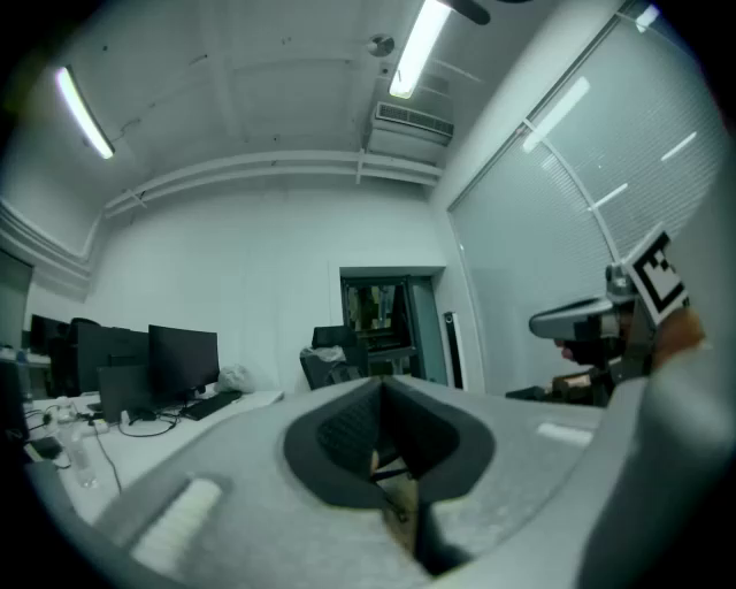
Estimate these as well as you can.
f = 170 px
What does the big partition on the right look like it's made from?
Glass
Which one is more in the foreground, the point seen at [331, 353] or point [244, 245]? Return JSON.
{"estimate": "point seen at [331, 353]"}
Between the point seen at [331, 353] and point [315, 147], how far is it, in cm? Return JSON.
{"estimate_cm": 267}
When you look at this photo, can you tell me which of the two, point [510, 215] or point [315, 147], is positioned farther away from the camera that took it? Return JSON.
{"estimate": "point [315, 147]"}
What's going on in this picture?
A fisheye view past a gripper shows a pale room with a white desk holding monitors on the left, a doorway at the back and a glass partition on the right.
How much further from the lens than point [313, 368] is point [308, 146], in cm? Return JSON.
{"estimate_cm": 69}
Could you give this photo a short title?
Gripper's view of an office
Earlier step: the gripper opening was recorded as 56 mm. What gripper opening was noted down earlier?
The gripper opening was recorded as 56 mm.
